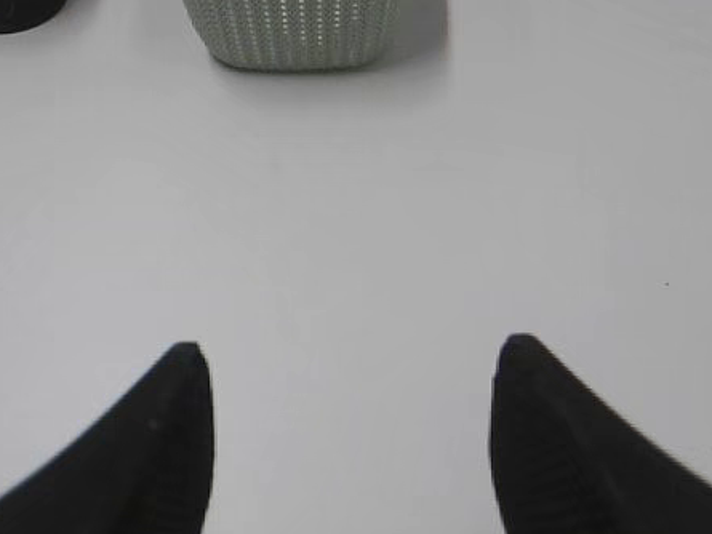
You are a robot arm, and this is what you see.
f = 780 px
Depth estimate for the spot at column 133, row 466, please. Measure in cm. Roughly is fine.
9
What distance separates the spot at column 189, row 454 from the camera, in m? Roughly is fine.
0.11
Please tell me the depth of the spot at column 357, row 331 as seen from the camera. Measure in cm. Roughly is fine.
38
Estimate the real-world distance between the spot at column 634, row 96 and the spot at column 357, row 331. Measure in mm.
235
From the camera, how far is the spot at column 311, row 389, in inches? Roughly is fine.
14
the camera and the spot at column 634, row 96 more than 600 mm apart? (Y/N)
N
